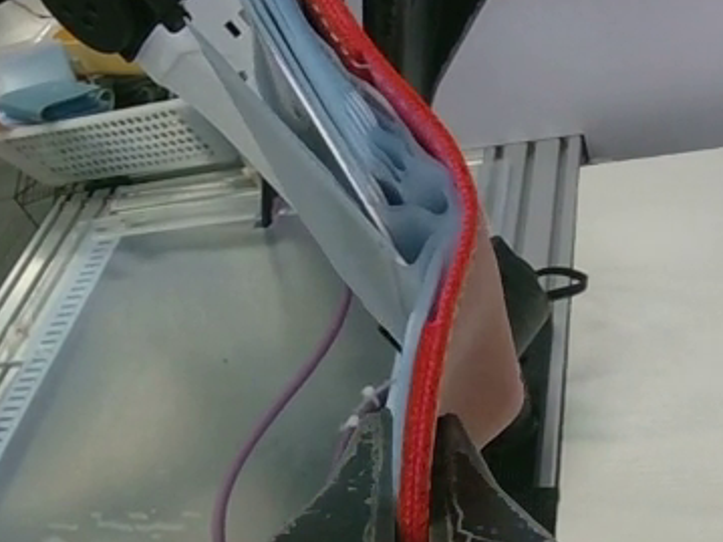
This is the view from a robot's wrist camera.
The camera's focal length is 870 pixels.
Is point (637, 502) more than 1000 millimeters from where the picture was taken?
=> no
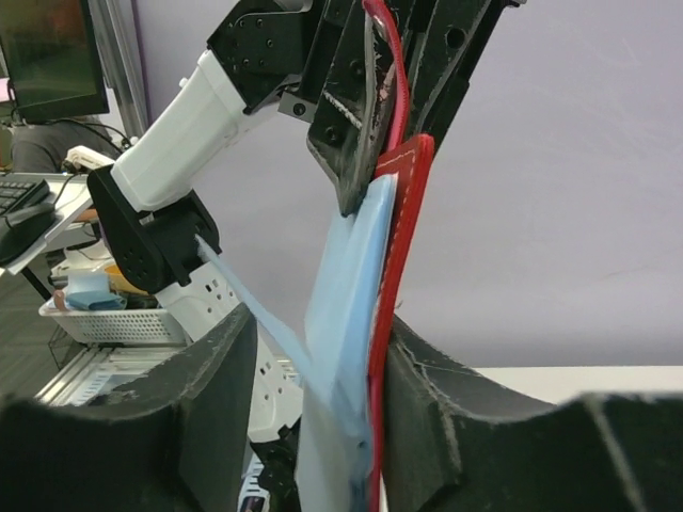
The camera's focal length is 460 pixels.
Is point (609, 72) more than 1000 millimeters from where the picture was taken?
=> no
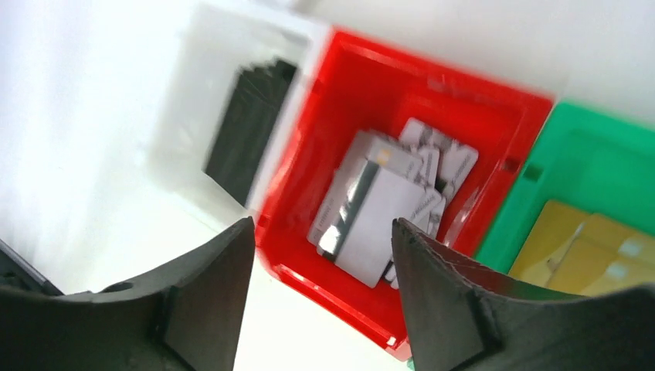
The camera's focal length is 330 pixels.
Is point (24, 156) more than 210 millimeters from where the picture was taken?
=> yes
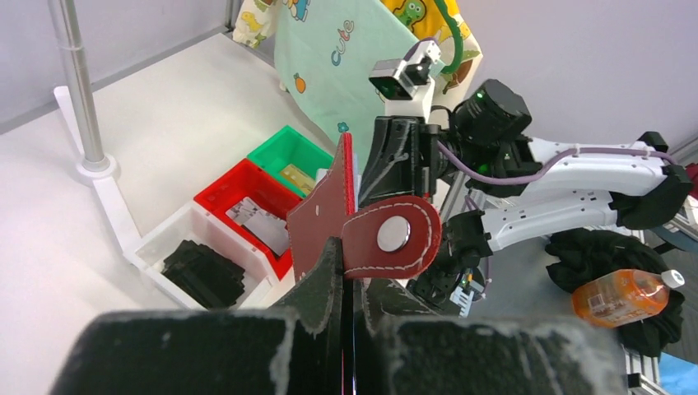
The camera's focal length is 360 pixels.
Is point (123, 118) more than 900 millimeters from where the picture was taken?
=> no
